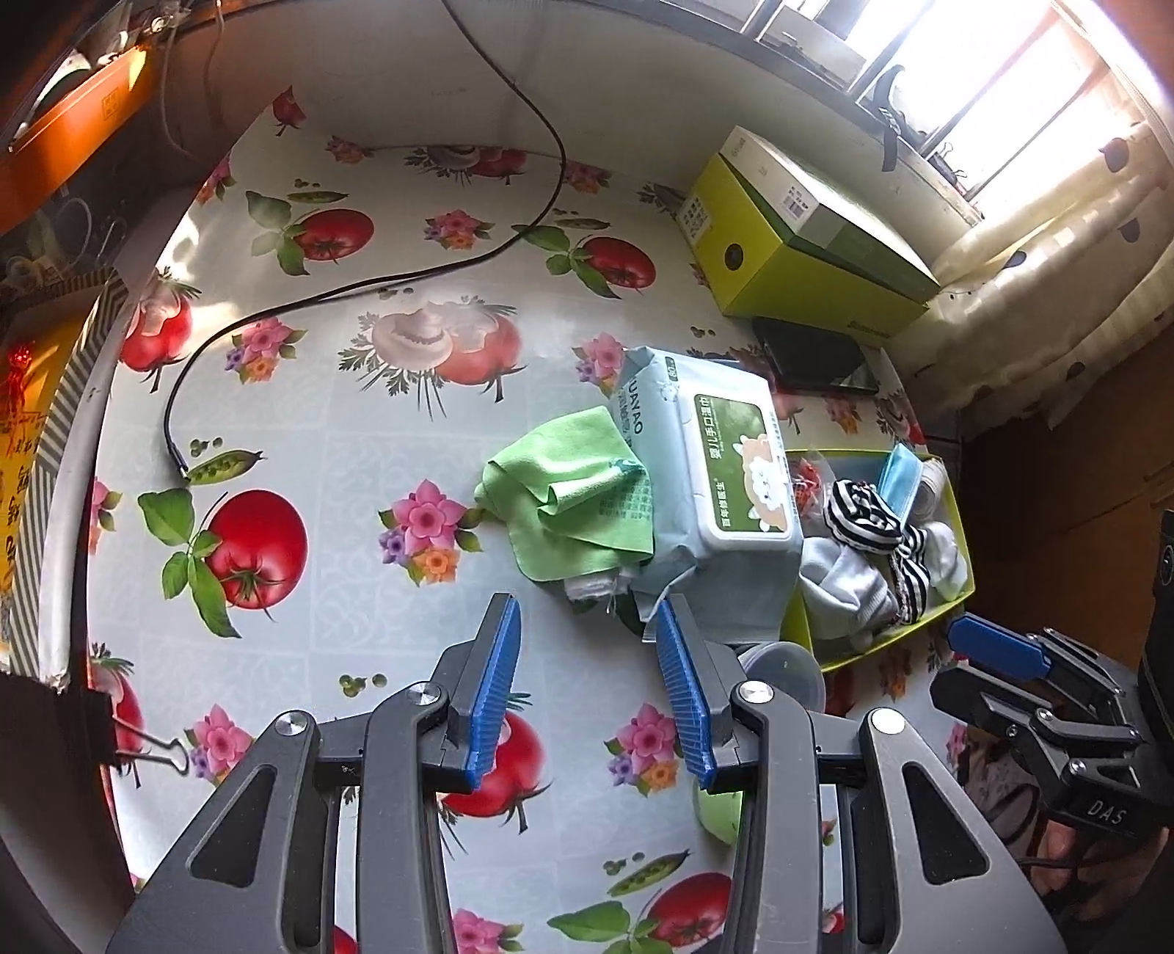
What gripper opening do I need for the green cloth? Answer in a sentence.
The width of the green cloth is 8.3 centimetres.
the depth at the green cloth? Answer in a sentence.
Measured from the camera, the green cloth is 21.8 centimetres away.
